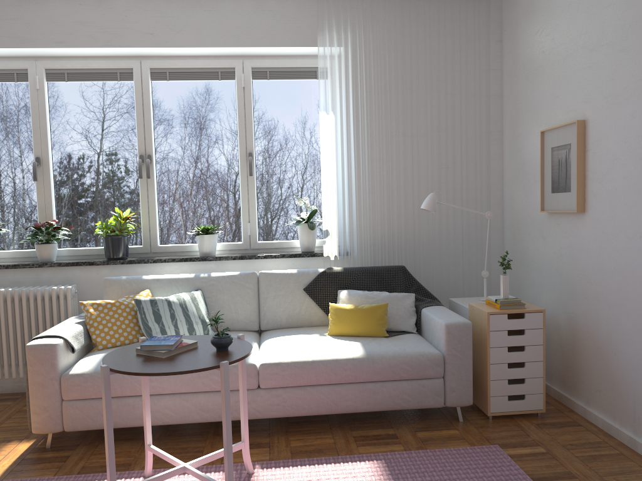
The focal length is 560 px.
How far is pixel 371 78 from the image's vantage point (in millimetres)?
4034

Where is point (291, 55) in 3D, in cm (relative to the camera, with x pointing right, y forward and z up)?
(-22, 427, 150)

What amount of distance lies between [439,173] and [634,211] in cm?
158

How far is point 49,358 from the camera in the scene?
2939 mm

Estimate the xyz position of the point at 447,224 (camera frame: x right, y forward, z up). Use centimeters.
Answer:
(95, 417, 19)

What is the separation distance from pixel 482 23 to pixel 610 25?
1.36m

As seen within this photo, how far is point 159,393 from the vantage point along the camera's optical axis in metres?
3.01

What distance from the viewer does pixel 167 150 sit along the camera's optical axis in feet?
14.0

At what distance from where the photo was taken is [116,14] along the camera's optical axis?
393 cm

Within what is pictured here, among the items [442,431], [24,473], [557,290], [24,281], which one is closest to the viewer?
[24,473]

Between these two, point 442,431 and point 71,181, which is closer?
point 442,431

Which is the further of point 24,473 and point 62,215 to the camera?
point 62,215

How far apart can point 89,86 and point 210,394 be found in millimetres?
2589

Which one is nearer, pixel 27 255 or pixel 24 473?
pixel 24 473

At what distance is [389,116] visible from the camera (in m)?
4.08

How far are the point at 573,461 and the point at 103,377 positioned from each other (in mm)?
2204

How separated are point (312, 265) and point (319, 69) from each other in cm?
143

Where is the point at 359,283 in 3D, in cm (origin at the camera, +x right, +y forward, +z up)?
(27, 384, -23)

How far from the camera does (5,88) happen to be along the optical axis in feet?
13.5

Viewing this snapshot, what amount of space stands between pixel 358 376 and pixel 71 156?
109 inches

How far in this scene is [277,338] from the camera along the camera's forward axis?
137 inches

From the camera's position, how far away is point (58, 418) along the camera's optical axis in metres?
2.97

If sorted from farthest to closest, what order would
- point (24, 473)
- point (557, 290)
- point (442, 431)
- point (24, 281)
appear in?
point (24, 281)
point (557, 290)
point (442, 431)
point (24, 473)
